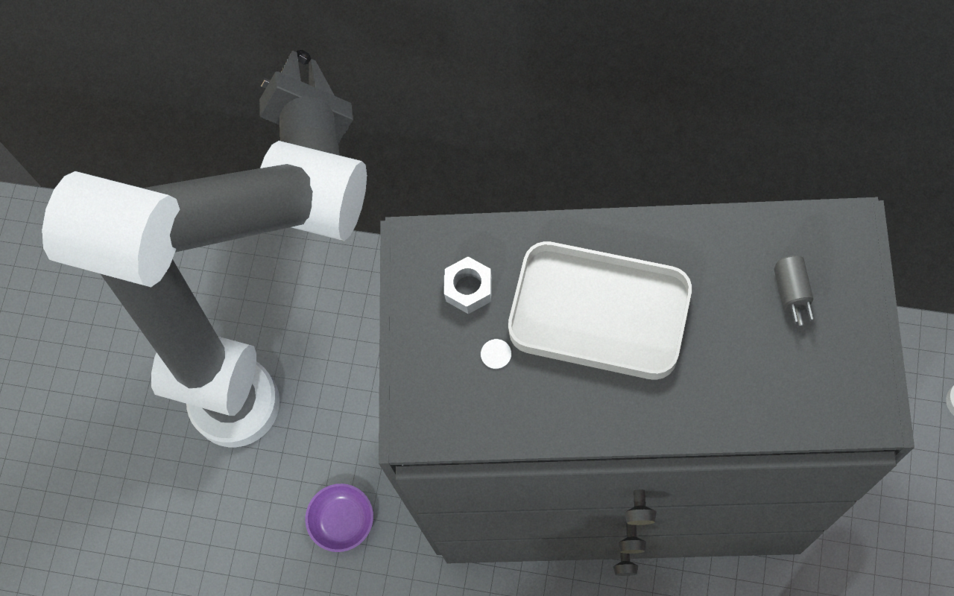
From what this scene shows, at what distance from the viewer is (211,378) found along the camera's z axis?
1.47m

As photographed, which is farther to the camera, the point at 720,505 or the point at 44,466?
the point at 44,466

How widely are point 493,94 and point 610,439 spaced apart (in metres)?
0.83

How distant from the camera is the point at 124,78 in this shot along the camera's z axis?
1.98 metres

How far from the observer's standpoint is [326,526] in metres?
1.60

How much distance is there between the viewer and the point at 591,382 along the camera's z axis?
43.91 inches

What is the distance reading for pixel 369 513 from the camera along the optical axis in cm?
159.1

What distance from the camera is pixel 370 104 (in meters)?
1.92

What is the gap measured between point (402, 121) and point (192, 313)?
692mm

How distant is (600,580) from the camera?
5.125ft

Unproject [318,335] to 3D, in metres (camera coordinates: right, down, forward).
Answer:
(-0.198, 0.047, 1.684)

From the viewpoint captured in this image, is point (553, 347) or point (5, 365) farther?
point (5, 365)

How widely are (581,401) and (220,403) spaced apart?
52.3cm

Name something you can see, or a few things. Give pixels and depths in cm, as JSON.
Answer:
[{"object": "bowl", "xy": [339, 518], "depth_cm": 160.2}, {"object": "charger", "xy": [794, 287], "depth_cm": 109.7}]

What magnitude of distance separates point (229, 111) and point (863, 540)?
3.610 feet

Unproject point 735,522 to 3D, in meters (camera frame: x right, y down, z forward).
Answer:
(0.257, 0.223, 1.335)

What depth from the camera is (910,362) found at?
63.89 inches

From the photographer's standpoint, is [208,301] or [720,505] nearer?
[720,505]
